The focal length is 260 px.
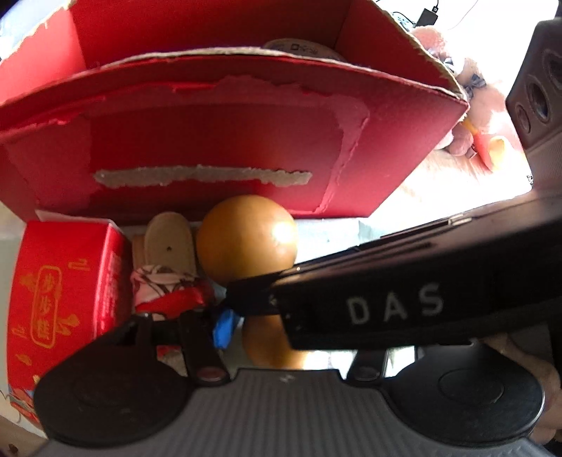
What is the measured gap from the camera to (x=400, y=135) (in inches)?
4.37

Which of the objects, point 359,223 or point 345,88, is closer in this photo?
point 345,88

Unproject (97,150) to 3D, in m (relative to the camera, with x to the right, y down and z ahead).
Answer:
(-0.087, -0.038, 0.091)

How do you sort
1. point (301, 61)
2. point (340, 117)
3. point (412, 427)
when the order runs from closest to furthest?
1. point (412, 427)
2. point (301, 61)
3. point (340, 117)

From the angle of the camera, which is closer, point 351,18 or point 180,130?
point 180,130

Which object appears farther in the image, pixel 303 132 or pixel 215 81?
pixel 303 132

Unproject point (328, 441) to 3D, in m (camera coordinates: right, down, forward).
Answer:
(0.007, 0.040, 0.039)

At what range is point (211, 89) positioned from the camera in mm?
78

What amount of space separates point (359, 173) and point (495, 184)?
10.43 inches

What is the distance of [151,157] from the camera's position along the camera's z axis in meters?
0.104

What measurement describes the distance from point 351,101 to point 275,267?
82mm

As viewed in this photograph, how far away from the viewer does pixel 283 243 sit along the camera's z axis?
0.428ft

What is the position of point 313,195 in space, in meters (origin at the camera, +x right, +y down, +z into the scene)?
(0.014, -0.023, 0.156)

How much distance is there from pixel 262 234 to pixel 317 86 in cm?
7.1

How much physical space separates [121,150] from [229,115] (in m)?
0.053

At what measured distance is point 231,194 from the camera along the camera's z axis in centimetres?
14.4

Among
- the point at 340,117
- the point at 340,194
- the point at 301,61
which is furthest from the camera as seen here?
the point at 340,194

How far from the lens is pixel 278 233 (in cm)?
12.9

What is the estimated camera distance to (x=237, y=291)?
4.63 inches

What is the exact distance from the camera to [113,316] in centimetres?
12.1

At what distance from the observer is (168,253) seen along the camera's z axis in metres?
0.134

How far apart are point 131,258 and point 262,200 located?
9.5cm

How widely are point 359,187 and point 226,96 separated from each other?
0.319 ft
